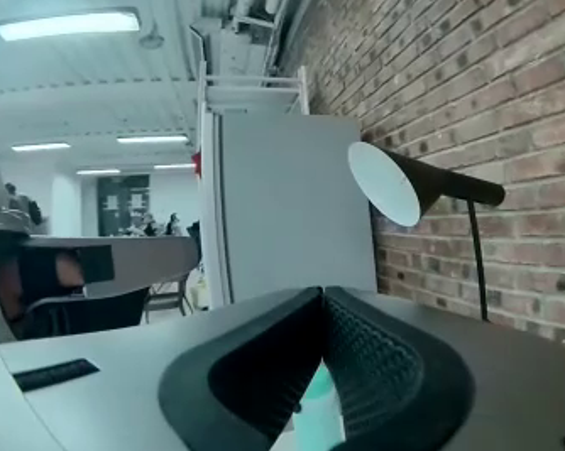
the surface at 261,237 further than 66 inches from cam no
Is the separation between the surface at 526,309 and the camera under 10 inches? no
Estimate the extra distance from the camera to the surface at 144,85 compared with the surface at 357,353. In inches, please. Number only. 100.6
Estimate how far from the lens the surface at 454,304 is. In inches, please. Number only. 24.1
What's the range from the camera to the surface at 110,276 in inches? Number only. 5.1
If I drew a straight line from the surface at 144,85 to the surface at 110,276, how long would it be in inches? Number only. 133.7
